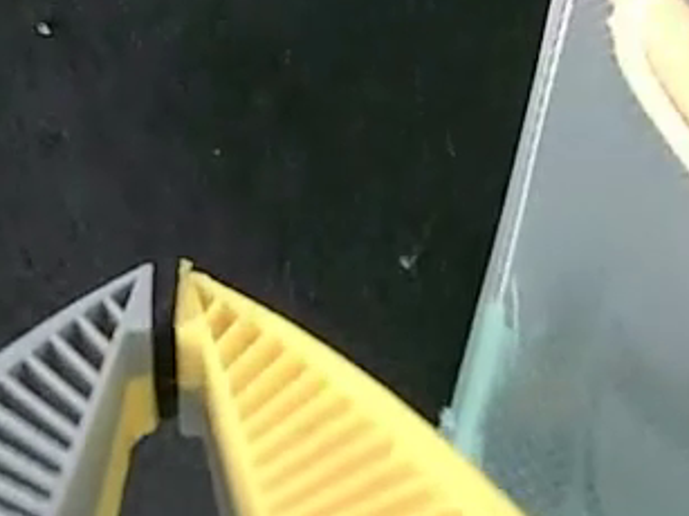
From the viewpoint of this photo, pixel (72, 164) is 17.9 centimeters away.
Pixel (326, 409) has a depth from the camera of 10.3 centimeters.
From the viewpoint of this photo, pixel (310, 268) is 17.3 centimeters away.
